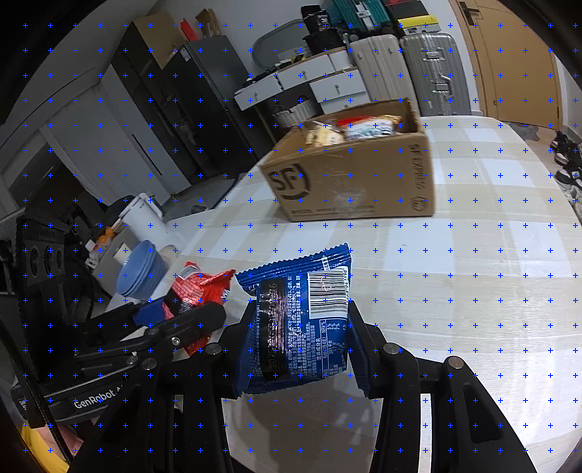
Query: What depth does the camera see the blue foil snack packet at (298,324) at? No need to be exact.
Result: 11 cm
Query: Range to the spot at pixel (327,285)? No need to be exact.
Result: 11 cm
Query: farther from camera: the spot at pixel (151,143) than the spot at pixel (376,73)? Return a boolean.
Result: True
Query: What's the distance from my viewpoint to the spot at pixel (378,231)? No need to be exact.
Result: 27 cm
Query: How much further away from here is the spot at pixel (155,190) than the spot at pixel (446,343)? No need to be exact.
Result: 298 cm
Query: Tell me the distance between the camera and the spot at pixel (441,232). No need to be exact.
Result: 22 cm
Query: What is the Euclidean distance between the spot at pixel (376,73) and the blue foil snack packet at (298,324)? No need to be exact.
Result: 172 cm
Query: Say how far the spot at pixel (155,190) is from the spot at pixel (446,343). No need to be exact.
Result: 414 cm
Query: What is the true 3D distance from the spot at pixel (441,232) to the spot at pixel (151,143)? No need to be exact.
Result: 379 cm
